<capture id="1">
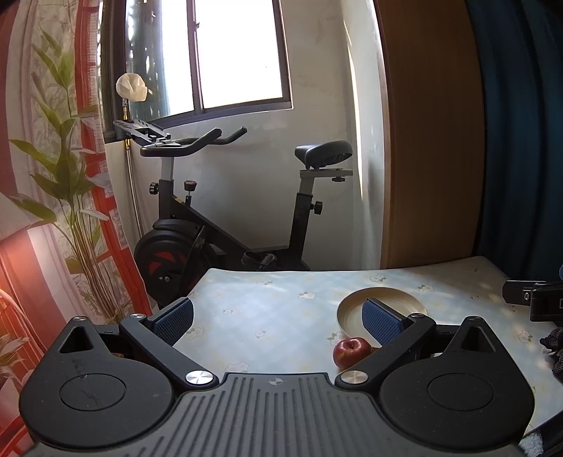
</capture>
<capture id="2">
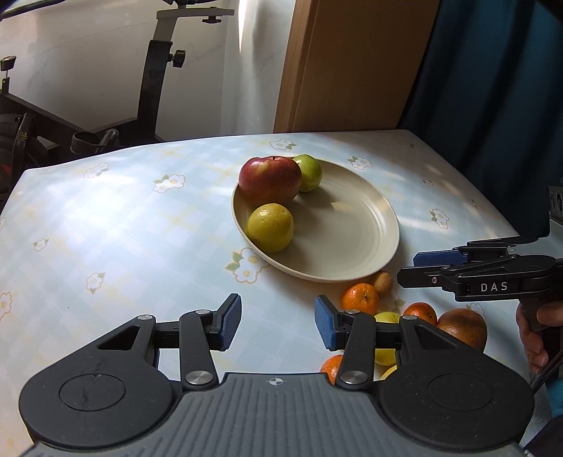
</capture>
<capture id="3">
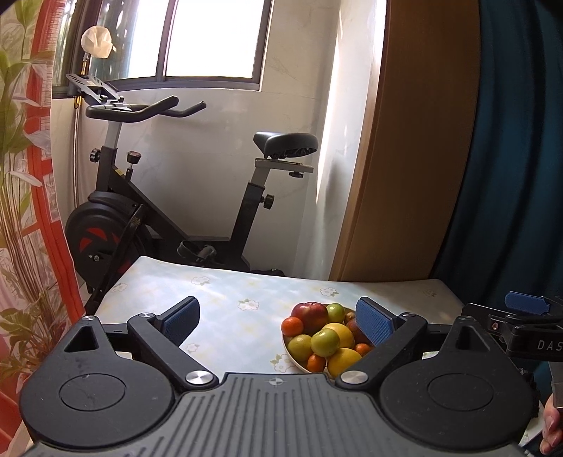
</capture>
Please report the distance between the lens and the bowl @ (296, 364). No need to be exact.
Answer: 39 cm
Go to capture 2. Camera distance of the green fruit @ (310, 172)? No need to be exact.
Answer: 31 cm
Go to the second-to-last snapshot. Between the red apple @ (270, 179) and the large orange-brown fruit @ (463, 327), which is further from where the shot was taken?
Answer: the red apple
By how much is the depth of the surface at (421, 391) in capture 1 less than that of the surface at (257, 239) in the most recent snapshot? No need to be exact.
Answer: 124 cm
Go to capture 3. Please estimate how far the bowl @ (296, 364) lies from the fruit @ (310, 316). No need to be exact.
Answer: 9 cm
